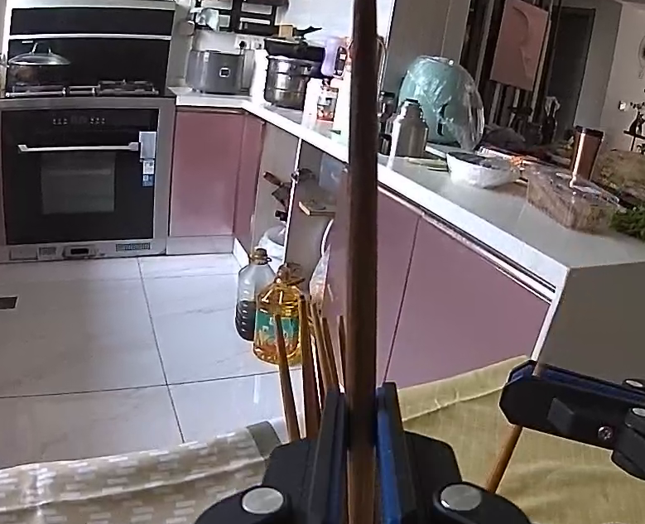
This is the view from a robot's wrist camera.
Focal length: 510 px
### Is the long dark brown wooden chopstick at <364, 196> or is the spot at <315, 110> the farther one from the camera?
The spot at <315, 110>

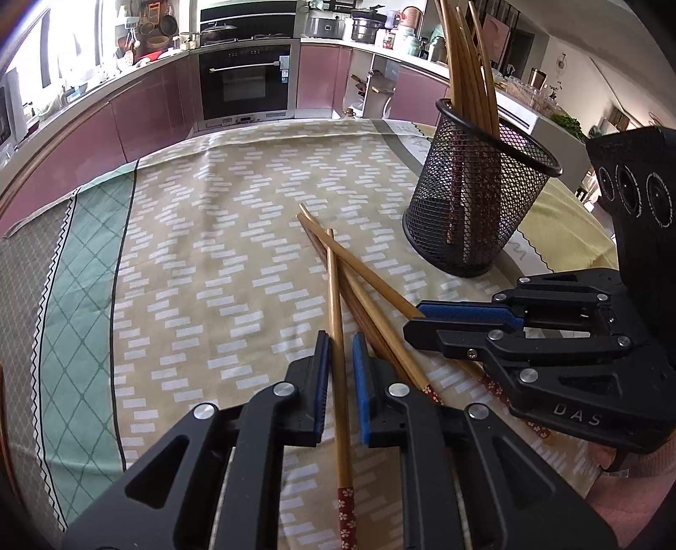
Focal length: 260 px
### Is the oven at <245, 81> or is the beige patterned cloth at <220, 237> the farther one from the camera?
The oven

